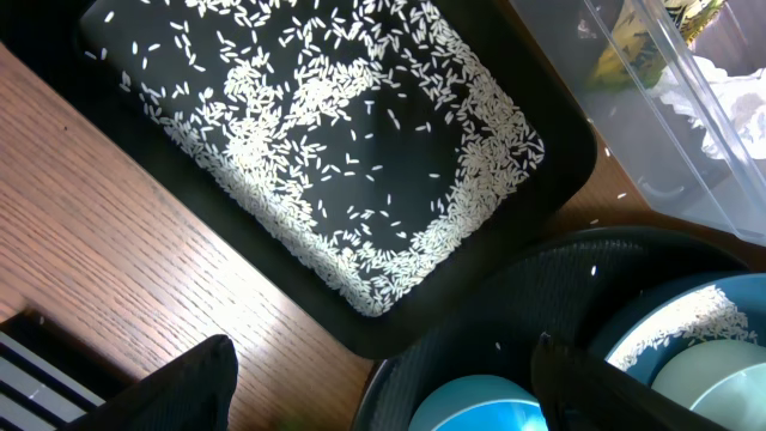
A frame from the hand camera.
Horizontally, the black tray seen at (38, 22) is offset from the gripper to the left.
The black tray seen at (38, 22) appears at a camera distance of 195 millimetres.
